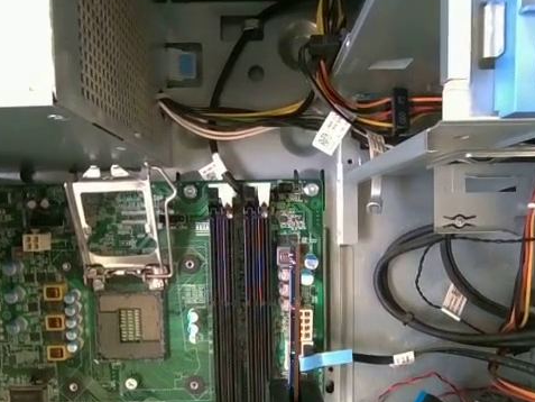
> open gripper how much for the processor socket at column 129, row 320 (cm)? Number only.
4.0
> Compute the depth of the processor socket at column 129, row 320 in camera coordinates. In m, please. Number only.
0.268
